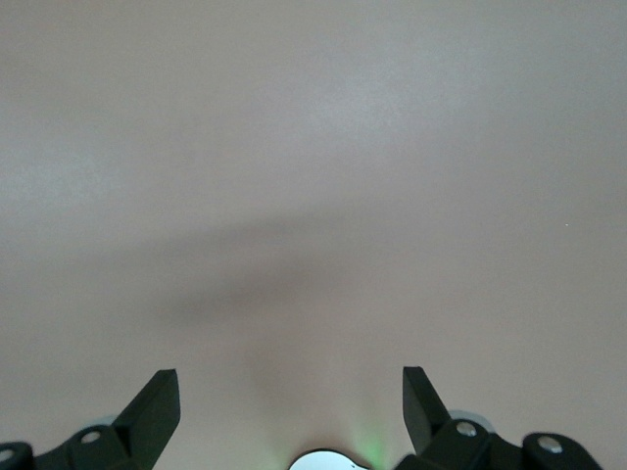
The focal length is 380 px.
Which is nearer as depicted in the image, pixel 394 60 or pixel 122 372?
pixel 394 60

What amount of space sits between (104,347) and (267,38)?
1.938 feet

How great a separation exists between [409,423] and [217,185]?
531 mm

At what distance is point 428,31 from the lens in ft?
1.813

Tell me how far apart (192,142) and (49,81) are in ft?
0.779

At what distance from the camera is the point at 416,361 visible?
0.663 metres

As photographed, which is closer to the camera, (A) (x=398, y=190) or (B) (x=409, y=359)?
(A) (x=398, y=190)

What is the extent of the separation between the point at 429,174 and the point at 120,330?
0.591 meters

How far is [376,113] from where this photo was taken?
57.9cm

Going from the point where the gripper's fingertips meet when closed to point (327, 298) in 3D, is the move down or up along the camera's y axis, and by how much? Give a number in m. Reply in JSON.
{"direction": "down", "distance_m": 0.045}

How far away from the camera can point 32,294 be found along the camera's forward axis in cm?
65.4

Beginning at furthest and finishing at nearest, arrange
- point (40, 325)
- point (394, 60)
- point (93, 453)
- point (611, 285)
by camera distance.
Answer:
point (40, 325) → point (611, 285) → point (394, 60) → point (93, 453)

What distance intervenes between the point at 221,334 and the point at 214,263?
0.421 feet

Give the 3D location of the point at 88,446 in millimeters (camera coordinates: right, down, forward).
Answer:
(-60, 56, 100)

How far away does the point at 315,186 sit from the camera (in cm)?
60.7

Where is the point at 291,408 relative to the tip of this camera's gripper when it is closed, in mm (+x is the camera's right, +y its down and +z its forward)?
(-34, 255, 526)

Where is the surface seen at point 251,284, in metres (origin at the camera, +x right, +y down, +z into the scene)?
(-0.109, 0.081, 0.642)

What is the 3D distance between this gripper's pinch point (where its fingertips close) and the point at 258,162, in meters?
0.478

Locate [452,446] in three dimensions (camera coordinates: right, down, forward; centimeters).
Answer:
(3.5, 5.5, 9.8)

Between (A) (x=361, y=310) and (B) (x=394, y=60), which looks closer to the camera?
(B) (x=394, y=60)

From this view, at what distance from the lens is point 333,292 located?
64.1cm

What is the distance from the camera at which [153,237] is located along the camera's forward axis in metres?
0.629

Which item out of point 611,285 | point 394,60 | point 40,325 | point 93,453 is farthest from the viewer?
point 40,325

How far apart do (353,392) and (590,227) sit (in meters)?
0.483

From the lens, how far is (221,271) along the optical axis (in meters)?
0.638

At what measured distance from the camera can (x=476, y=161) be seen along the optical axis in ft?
1.934

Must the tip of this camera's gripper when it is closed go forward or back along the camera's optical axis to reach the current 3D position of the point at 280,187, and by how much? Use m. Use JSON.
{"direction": "forward", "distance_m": 0.445}
